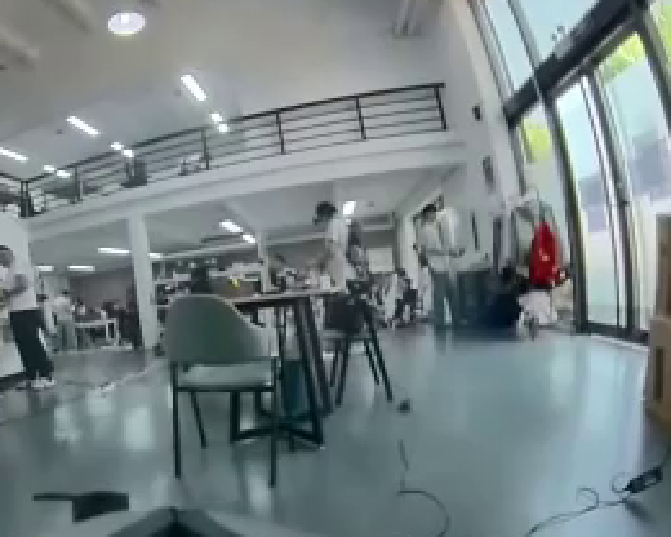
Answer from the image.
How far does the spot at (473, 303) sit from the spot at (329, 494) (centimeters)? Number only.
487.6

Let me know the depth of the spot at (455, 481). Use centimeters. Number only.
142.1

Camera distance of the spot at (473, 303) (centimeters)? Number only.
579.3

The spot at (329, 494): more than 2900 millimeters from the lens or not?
Nope.

